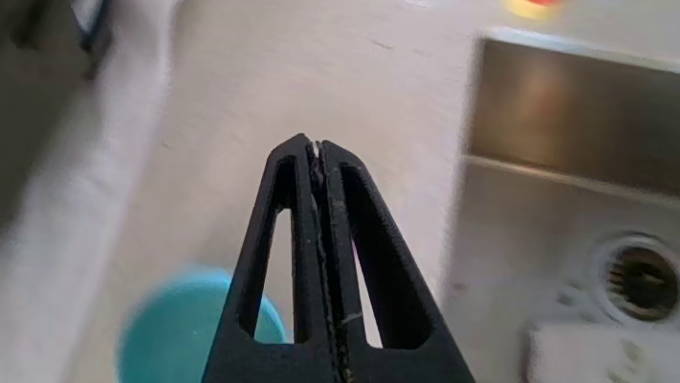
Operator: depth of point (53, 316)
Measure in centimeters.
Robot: around 44.0 cm
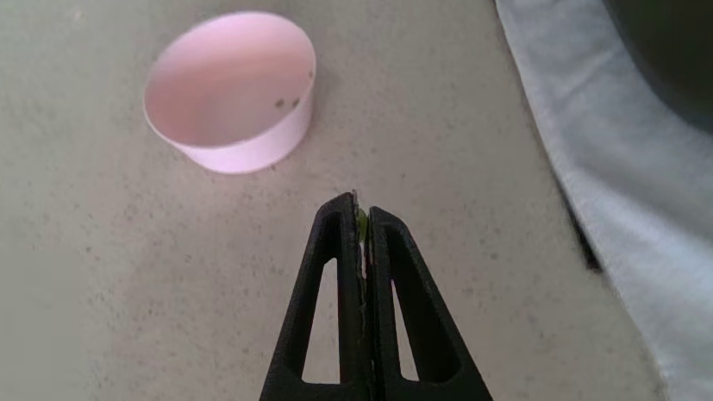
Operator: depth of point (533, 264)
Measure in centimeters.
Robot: around 31.9 cm
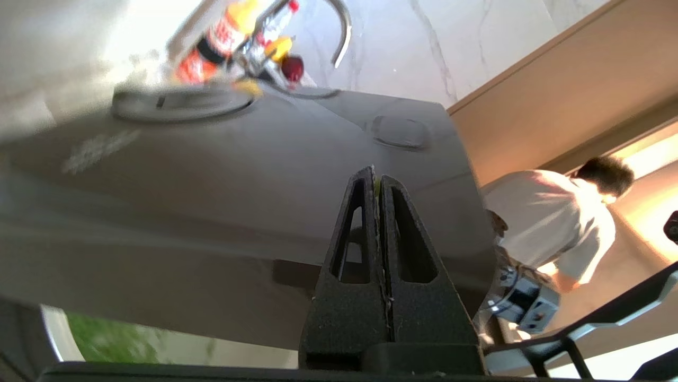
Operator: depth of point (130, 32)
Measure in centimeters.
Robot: around 51.8 cm
